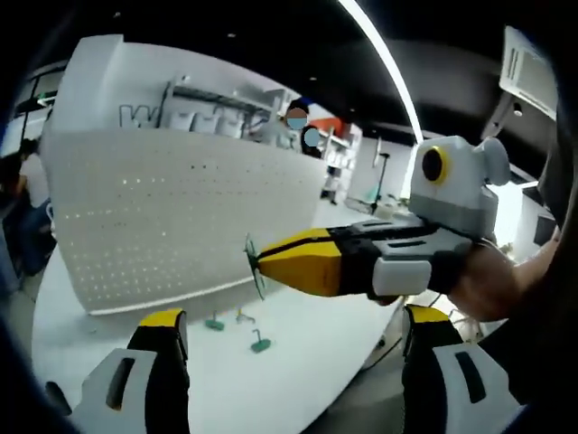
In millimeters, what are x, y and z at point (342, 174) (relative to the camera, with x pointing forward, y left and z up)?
(4694, -1300, 1190)

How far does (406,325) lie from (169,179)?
371 millimetres

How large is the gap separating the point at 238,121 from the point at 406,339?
259.3cm

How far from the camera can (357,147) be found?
4839 mm

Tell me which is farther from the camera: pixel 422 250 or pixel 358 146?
pixel 358 146

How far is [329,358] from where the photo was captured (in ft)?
1.048

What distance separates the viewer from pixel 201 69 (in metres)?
1.877

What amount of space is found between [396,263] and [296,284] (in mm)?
55

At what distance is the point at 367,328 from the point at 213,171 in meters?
0.520

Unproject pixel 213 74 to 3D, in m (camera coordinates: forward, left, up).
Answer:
(2.044, 1.152, 2.148)

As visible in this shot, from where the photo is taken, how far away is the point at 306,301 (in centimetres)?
49.6

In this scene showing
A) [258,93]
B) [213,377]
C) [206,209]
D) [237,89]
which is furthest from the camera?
[258,93]

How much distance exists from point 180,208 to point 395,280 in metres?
0.358

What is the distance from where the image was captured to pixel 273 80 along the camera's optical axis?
2.746 metres

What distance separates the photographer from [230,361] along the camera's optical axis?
271 mm

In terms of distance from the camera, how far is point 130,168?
0.733 ft

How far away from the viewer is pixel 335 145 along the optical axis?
13.606ft

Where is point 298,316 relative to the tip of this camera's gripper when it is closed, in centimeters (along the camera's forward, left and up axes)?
(30.9, -1.9, -18.7)

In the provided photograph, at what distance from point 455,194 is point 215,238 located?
1.381ft

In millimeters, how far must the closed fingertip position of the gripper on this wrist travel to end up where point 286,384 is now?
269

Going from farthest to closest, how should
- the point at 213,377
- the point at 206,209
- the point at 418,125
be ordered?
the point at 418,125 > the point at 206,209 > the point at 213,377

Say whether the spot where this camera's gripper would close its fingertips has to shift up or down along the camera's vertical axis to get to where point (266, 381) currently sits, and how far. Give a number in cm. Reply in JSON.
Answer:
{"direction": "down", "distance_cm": 23.1}

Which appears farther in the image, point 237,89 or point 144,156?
point 237,89

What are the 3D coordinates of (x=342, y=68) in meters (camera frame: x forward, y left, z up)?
(2.148, -0.768, 2.296)

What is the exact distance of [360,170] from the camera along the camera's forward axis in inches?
196.04

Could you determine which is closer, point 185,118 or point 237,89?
point 185,118

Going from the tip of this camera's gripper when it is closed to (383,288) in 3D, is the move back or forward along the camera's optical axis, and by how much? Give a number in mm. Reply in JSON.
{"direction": "back", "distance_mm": 36}
